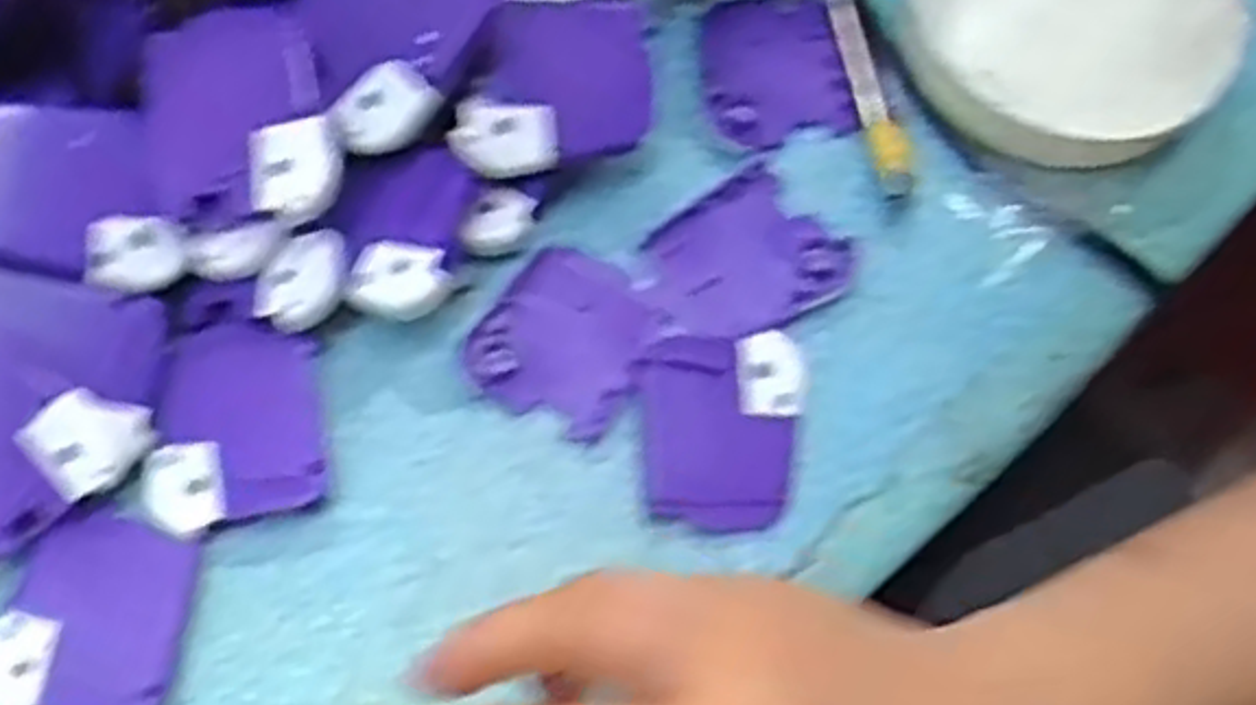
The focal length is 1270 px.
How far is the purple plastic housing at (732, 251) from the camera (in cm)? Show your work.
Edge pixels: (666, 326), (820, 222)
Physical size ~ 6.1 cm
Size in the image = sqrt((820 - 666)**2 + (326 - 222)**2) = 186 px
Distance from the camera = focal length * physical size / size in the image = 1270 * 6.1 / 186 = 41.7 cm
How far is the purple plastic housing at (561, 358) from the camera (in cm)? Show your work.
Edge pixels: (608, 261), (520, 414)
Physical size ~ 5.7 cm
Size in the image = sqrt((608 - 520)**2 + (414 - 261)**2) = 177 px
Distance from the camera = focal length * physical size / size in the image = 1270 * 5.7 / 177 = 40.9 cm
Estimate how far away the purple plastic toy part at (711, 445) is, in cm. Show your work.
Edge pixels: (720, 338), (720, 535)
Physical size ~ 6.1 cm
Size in the image = 535 - 338 = 197 px
Distance from the camera = focal length * physical size / size in the image = 1270 * 6.1 / 197 = 39.3 cm
